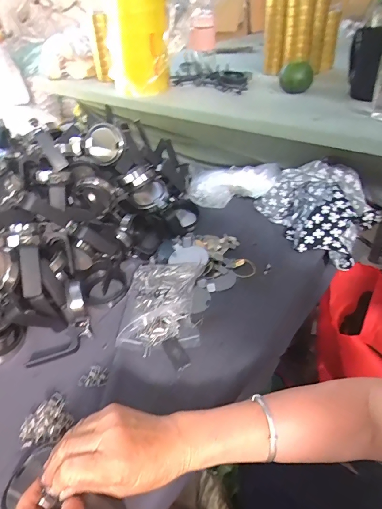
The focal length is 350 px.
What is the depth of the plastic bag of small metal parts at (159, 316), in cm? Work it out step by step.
Opposite edges: (145, 265), (145, 357)
Real size ≈ 14.2 cm
Apparent size = 357 - 265 = 92 px
Distance = focal length · real size / apparent size = 350 · 14.2 / 92 = 54.0 cm
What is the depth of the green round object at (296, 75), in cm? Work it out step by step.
Opposite edges: (278, 77), (313, 77)
Real size ≈ 7.7 cm
Apparent size = 313 - 278 = 35 px
Distance = focal length · real size / apparent size = 350 · 7.7 / 35 = 77.0 cm
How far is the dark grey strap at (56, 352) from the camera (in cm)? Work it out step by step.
Opposite edges: (25, 366), (80, 340)
Real size ≈ 8.3 cm
Apparent size = √((80 - 25)² + (366 - 340)²) = 61 px
Distance = focal length · real size / apparent size = 350 · 8.3 / 61 = 47.6 cm
